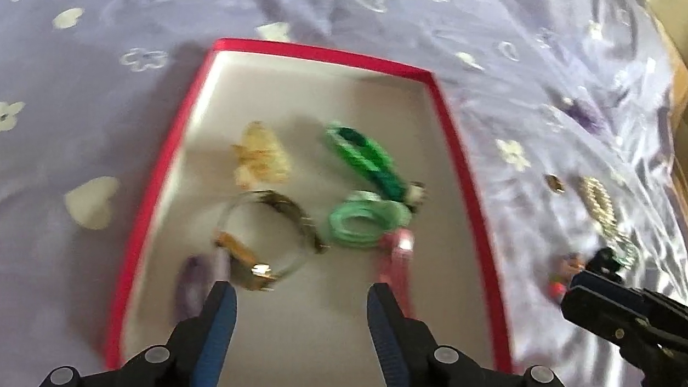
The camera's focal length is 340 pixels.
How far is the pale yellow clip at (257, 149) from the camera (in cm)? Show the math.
Physical size ≈ 4.0 cm
Edge pixels: (252, 122), (265, 183)
Apparent size = √((265 - 252)² + (183 - 122)²) = 62 px
Distance = focal length · physical size / apparent size = 340 · 4.0 / 62 = 21.9 cm
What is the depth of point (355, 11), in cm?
35.8
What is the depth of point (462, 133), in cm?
29.5
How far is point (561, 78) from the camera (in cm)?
44.3
